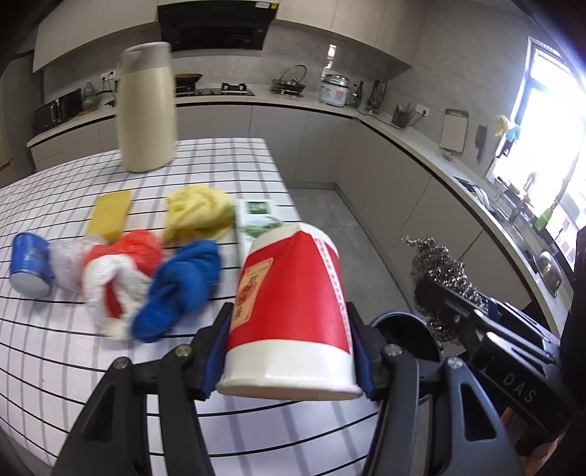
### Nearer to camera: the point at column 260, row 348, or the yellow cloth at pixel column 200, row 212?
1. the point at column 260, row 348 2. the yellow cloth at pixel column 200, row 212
1. the point at column 260, row 348

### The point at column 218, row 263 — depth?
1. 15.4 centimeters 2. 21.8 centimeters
2. 21.8 centimeters

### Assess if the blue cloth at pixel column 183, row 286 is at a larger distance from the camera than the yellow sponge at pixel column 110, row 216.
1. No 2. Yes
1. No

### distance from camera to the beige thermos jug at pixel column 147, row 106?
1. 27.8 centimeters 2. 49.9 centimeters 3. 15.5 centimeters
1. 27.8 centimeters

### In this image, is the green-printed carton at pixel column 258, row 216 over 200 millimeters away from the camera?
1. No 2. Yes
2. Yes

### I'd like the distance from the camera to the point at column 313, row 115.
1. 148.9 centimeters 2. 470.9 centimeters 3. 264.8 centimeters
1. 148.9 centimeters

